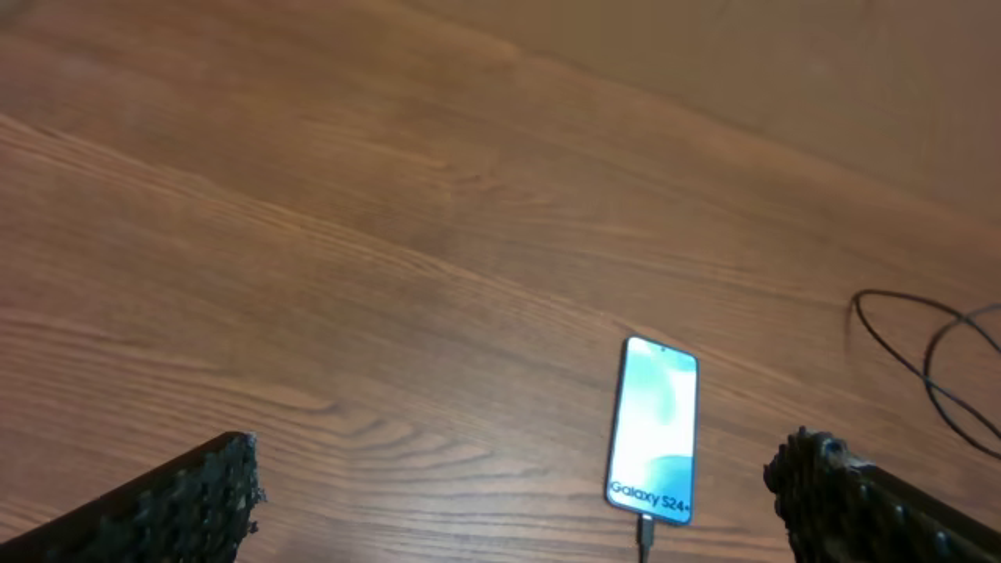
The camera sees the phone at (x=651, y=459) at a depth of 438 mm.
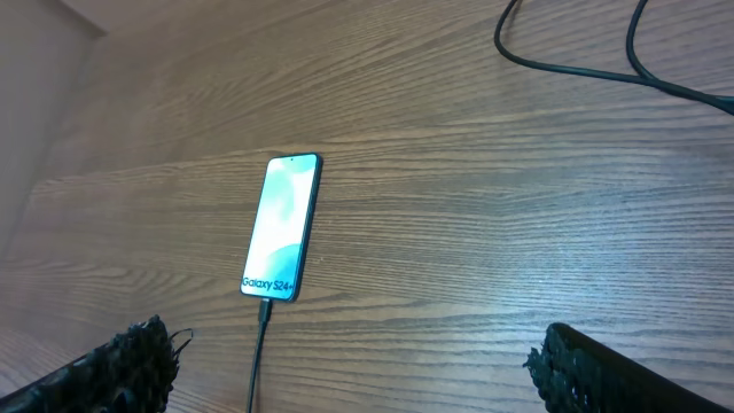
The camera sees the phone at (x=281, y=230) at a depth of 396 mm.
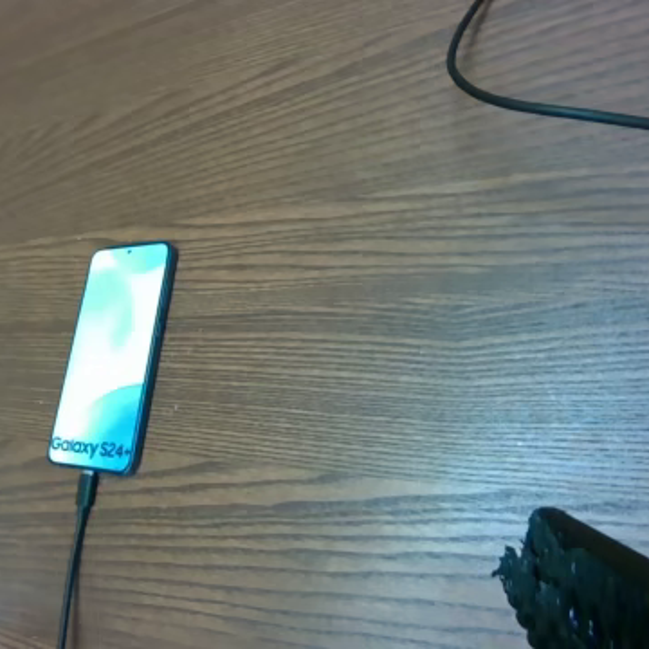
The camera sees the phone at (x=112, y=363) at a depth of 395 mm.
